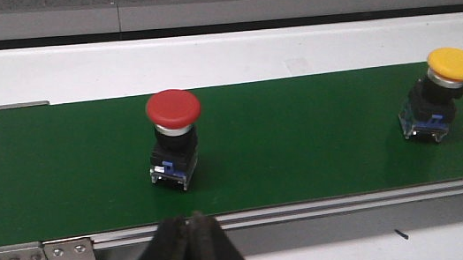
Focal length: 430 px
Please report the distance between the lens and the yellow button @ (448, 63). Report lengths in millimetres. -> Depth: 336 mm.
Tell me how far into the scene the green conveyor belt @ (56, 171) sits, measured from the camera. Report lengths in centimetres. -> Somewhere near 35.7 cm.
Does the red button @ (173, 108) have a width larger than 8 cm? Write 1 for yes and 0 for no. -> 0
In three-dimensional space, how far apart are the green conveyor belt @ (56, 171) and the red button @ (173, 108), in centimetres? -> Roughly 12.5 cm in a straight line.
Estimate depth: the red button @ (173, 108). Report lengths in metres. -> The camera is 0.296 m from the red button @ (173, 108).
